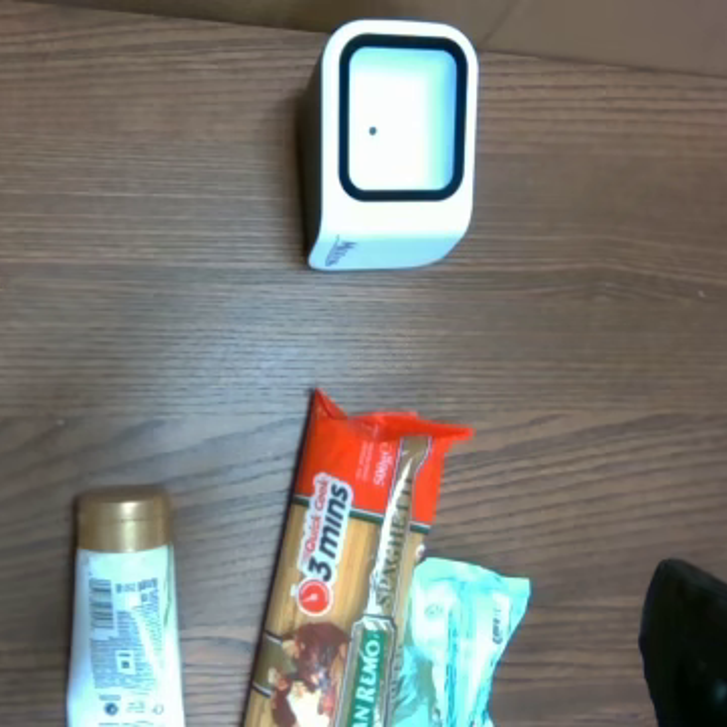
hand lateral shift for the tube seen at (124,667) - Left 3.2 inches
the tube seen at (124,667) along-axis offset from the fingertips - 6.3 inches
